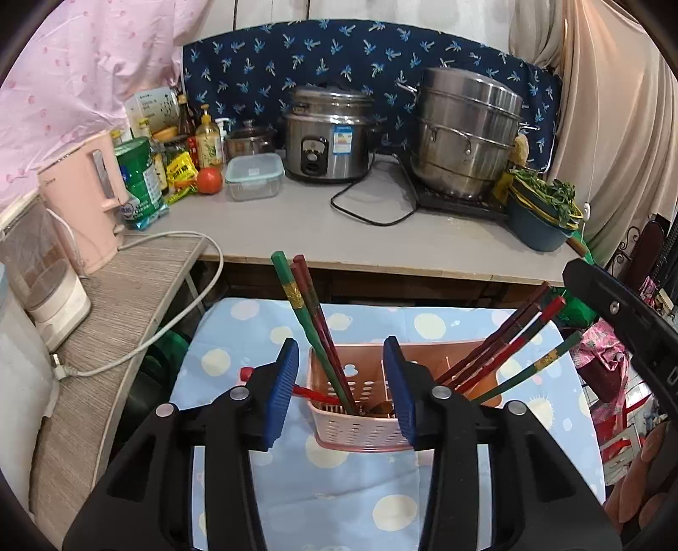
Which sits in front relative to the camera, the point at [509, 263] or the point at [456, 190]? the point at [509, 263]
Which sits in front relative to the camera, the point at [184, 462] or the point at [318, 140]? the point at [184, 462]
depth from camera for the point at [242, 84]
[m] roughly 0.703 metres
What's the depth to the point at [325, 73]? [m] roughly 0.677 metres
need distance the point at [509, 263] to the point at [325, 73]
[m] roughly 0.793 metres
